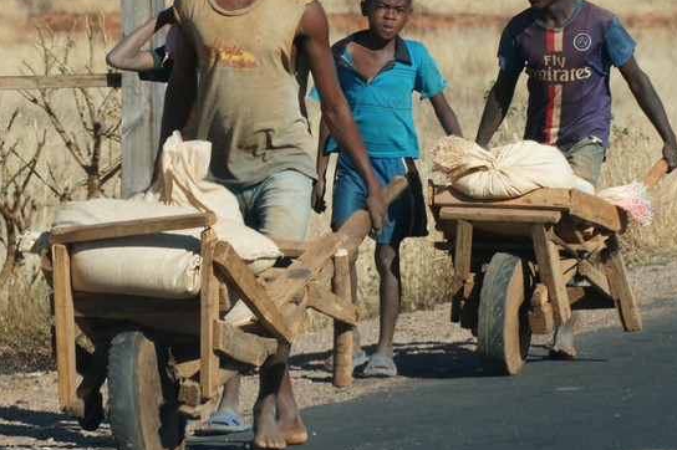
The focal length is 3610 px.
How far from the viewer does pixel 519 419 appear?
14.9m

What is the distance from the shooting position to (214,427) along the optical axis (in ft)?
48.3

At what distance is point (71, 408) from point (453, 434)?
2302 mm

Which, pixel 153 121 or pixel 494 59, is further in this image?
pixel 494 59

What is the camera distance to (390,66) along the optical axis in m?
17.0

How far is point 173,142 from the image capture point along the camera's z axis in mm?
13045

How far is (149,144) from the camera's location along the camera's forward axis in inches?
770

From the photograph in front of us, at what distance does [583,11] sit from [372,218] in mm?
3736

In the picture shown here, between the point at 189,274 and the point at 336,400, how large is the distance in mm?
4202

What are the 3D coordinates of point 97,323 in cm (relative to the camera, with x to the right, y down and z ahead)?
(-86, 35, 1288)

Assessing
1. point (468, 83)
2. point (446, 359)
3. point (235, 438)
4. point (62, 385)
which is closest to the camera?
point (62, 385)

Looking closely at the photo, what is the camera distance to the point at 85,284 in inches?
490

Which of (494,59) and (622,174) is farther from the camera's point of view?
(494,59)

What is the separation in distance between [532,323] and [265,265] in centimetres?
407

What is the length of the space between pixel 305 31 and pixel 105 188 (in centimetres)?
1139

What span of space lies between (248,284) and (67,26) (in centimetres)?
4272

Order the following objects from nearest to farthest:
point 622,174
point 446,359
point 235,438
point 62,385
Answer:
point 62,385 → point 235,438 → point 446,359 → point 622,174

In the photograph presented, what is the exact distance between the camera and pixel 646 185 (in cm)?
1721

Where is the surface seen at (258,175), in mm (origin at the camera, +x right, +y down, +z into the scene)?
(-299, -183, 13474)

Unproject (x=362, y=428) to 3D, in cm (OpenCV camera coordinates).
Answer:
(10, 83, 1480)

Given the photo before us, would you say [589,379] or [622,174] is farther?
[622,174]

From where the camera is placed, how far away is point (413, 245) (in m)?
25.5

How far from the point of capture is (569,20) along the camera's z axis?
57.3 feet
